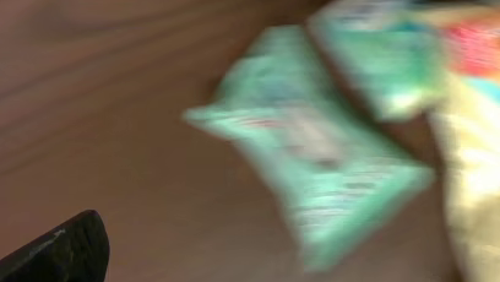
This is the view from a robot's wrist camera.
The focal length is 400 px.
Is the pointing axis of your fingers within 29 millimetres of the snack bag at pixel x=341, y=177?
No.
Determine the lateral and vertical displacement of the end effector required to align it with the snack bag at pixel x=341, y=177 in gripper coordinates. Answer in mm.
Right: 22 millimetres, down: 65 millimetres.
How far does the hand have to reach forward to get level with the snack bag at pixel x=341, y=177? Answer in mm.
111 millimetres.
